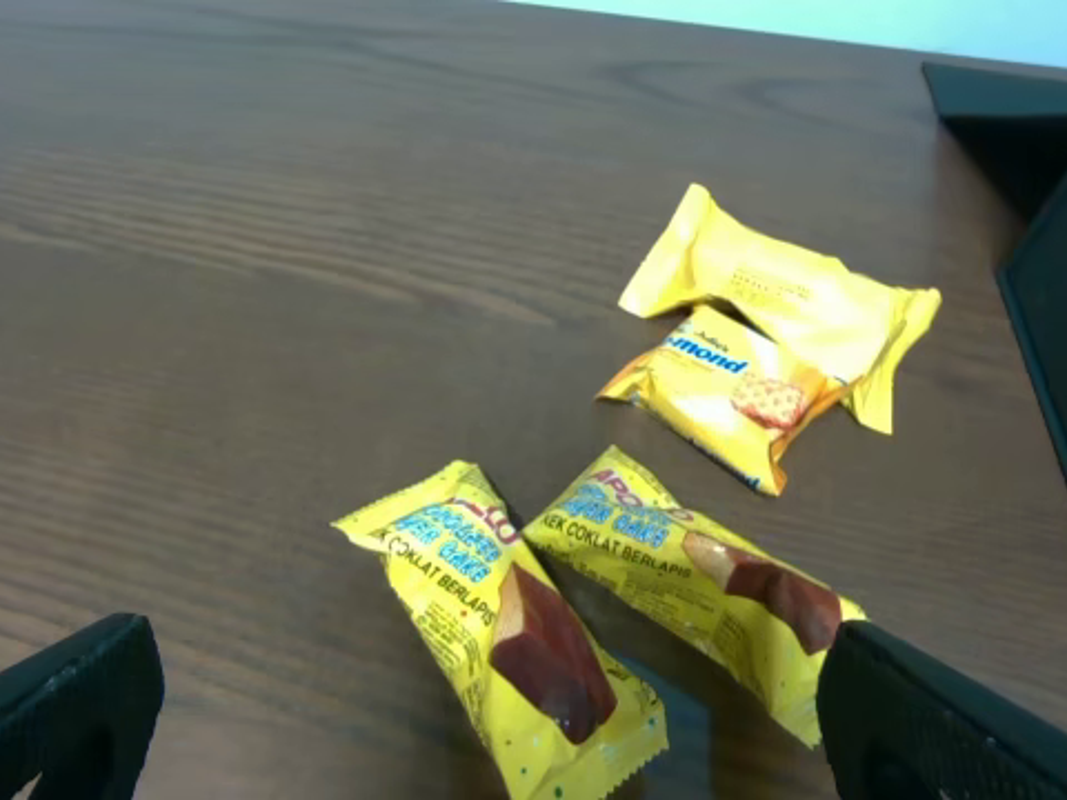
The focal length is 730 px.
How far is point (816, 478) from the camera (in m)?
0.266
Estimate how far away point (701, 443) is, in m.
0.264
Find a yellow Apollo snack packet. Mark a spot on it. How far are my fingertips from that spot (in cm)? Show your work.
Where the fingertips would meet: at (478, 656), depth ≈ 9.5 cm
Yellow Apollo snack packet: at (848, 321), depth ≈ 27.9 cm
Forward = object depth − fingertip depth = 27.9 − 9.5 = 18.4 cm
Right of the fingertips ≈ 14.1 cm
Down from the fingertips ≈ -6.5 cm
Total distance = √(forward² + right² + down²) = √(18.4² + 14.1² + (-6.5)²) = 24.1 cm
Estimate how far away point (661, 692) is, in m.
0.213
